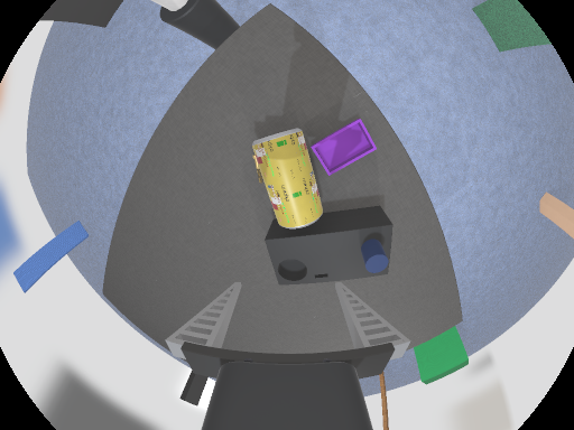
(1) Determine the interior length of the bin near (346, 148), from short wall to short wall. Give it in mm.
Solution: 70 millimeters.
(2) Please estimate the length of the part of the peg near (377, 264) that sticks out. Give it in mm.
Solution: 35 millimeters.
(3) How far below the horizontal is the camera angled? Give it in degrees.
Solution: 63°.
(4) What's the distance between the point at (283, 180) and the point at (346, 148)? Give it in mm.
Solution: 108 millimeters.
